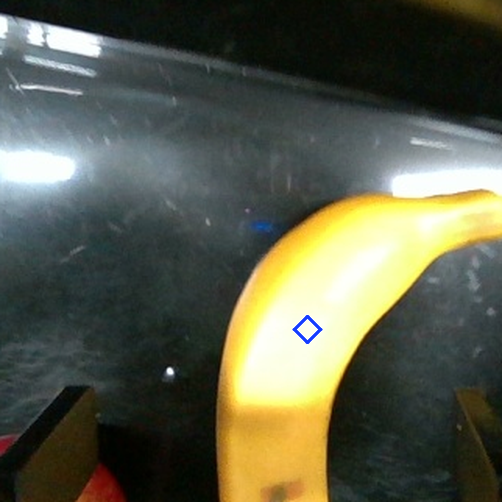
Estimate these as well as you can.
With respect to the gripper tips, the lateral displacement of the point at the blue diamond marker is 1 cm right.
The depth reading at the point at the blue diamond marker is 17 cm.
